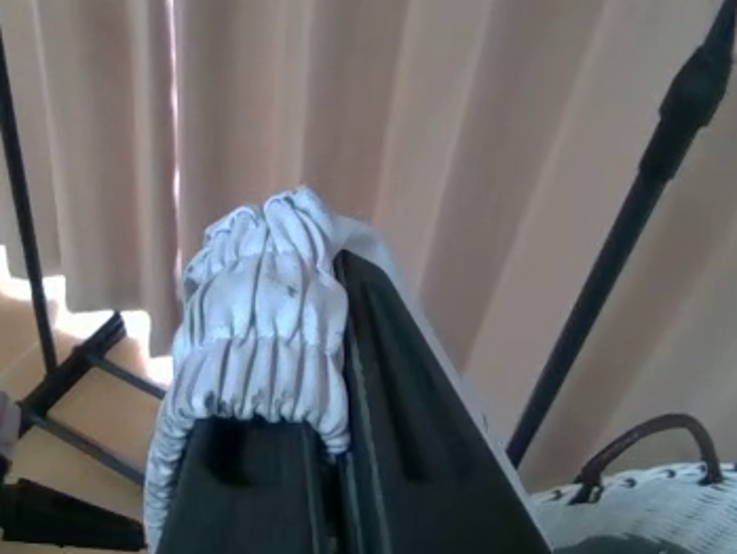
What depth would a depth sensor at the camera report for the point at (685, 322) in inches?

36.7 inches

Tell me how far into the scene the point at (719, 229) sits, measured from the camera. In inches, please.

33.1 inches

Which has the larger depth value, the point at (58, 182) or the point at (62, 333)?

The point at (62, 333)

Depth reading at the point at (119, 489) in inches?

39.1 inches

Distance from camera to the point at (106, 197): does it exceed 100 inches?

No

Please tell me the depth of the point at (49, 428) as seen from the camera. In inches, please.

41.1 inches

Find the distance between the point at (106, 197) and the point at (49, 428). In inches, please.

15.2 inches

